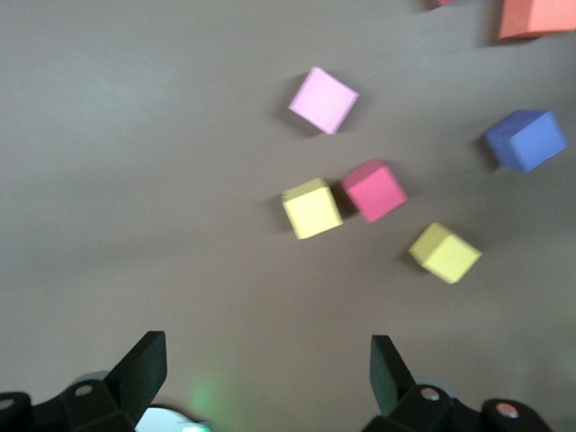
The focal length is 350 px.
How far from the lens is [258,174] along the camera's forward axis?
52.8 cm

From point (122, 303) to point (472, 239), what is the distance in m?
0.60

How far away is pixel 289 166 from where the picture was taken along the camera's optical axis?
526 millimetres

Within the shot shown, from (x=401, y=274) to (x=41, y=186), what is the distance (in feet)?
1.93

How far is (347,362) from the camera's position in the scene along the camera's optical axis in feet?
2.12

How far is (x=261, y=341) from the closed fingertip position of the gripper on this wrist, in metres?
0.49

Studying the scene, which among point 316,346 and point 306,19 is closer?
point 306,19

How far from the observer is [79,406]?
0.10 meters

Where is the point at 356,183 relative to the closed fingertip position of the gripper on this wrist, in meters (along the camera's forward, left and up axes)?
(0.319, -0.102, 0.113)

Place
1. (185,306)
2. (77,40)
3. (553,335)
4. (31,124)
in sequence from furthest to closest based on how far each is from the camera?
(553,335) → (185,306) → (31,124) → (77,40)

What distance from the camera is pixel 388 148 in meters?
0.52

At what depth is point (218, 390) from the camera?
0.66 metres

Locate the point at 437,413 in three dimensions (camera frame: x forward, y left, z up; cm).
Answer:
(9.6, -4.1, -5.4)

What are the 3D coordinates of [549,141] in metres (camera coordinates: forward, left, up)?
(0.464, -0.347, 0.105)

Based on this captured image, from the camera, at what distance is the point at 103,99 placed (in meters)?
0.49

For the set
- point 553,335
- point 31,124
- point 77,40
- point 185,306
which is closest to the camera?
point 77,40

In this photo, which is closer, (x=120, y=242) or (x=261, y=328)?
(x=120, y=242)

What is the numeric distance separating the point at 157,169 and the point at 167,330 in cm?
28.7

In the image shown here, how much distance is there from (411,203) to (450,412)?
1.586 ft

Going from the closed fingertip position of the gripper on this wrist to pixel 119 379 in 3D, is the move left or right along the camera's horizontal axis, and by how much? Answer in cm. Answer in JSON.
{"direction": "left", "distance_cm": 4.7}

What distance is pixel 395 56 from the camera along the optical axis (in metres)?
0.48

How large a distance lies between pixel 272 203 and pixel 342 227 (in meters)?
0.12

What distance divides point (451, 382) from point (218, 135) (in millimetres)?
629

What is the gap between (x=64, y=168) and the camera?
515 mm

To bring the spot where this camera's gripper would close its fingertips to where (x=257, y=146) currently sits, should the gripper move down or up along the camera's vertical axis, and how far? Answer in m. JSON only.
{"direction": "up", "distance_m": 0.171}

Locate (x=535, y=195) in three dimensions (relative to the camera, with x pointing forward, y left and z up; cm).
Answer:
(55.5, -39.3, 3.9)

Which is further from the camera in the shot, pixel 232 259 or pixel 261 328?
pixel 261 328
